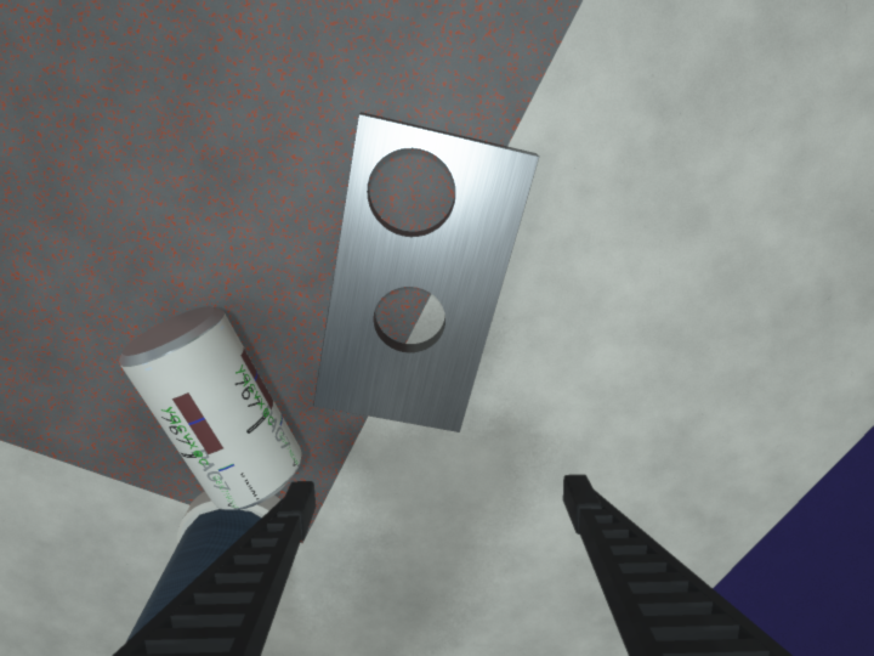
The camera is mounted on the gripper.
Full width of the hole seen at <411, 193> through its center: 2.1 in
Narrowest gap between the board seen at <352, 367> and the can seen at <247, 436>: 0.8 in
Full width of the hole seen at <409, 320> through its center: 1.9 in
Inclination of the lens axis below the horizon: 65 degrees
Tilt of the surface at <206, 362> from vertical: 43 degrees
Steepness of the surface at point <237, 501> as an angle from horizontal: 3 degrees
